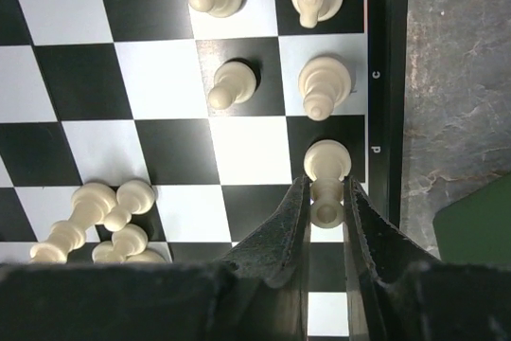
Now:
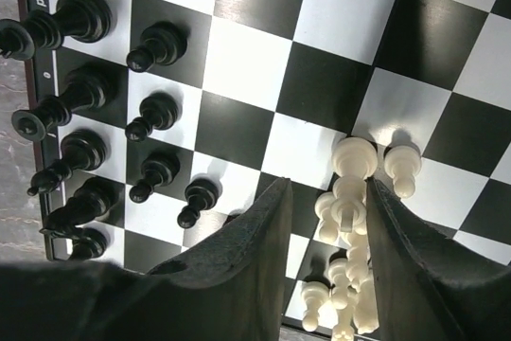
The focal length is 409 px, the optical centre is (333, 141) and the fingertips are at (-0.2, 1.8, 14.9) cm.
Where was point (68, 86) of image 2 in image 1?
out of view
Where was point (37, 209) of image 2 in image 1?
out of view
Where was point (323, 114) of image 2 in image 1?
[50, 175]
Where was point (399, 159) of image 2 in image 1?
[121, 194]
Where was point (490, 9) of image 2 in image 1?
[112, 39]
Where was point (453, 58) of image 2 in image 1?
[114, 90]
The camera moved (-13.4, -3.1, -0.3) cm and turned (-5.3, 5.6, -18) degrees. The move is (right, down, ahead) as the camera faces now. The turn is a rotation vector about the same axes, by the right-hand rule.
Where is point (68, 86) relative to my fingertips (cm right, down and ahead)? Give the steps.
Match in image 1: out of view, so can't triangulate
Depth by eye ~ 16.2 cm
Right of the camera = (x - centre x) * depth / focal length = (68 - 333) * 16.2 / 409 = -10.5 cm
Down from the camera = (y - centre y) * depth / focal length = (86 - 141) * 16.2 / 409 = -2.2 cm
From the fingertips = (right, down, depth) - fingertips = (-10.5, -2.2, 16.2) - (-0.2, 1.8, 14.9) = (-10.3, -4.0, 1.3) cm
Is that point where the fingertips would close? no
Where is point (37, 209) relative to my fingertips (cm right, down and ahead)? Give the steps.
Match in image 1: out of view, so can't triangulate
Depth by eye ~ 23.8 cm
Right of the camera ~ -17.4 cm
Down from the camera ~ 4.1 cm
From the fingertips = (right, down, depth) - fingertips = (-17.4, 4.1, 23.8) - (-0.2, 1.8, 14.9) = (-17.2, 2.3, 8.9) cm
Is that point where the fingertips would close? no
